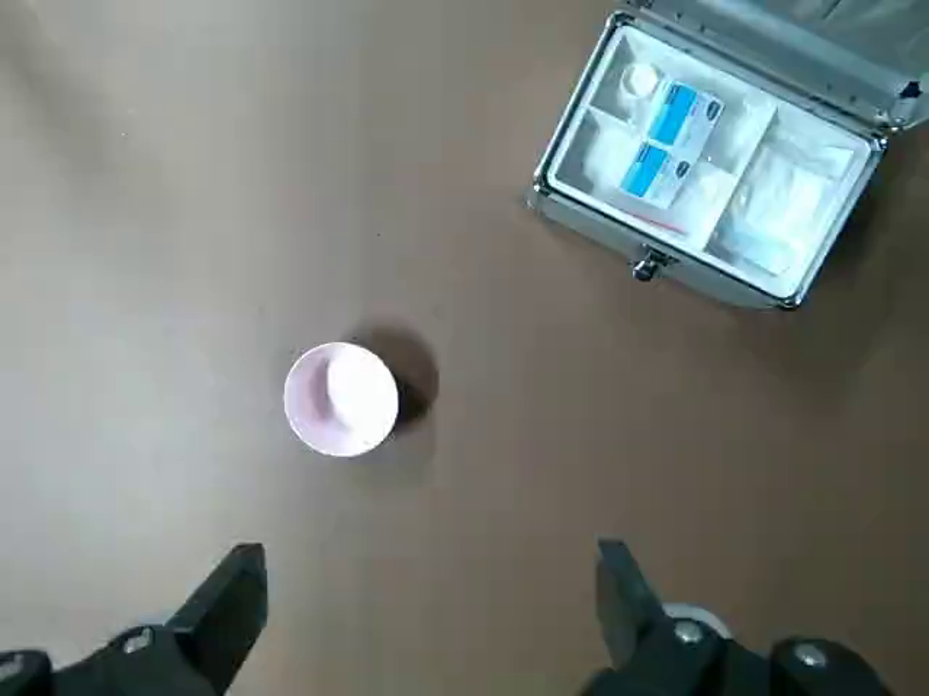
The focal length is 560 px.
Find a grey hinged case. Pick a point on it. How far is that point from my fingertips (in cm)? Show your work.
Where the fingertips would meet: at (435, 547), depth ≈ 15.6 cm
Grey hinged case: at (727, 126), depth ≈ 46.9 cm
Forward = object depth − fingertip depth = 46.9 − 15.6 = 31.3 cm
Right of the fingertips ≈ 22.8 cm
Down from the fingertips ≈ -24.3 cm
Total distance = √(forward² + right² + down²) = √(31.3² + 22.8² + (-24.3)²) = 45.7 cm
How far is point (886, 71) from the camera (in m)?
0.440
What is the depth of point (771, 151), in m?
0.475
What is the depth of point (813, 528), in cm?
60.4
